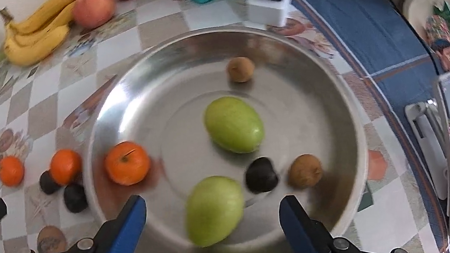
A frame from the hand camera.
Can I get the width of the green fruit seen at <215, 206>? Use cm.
3.9 cm, roughly.
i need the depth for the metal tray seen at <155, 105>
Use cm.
Estimated at 22.1 cm.
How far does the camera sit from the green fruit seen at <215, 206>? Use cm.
It's about 14.4 cm away.
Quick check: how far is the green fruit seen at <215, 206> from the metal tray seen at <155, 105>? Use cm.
Roughly 12.5 cm.
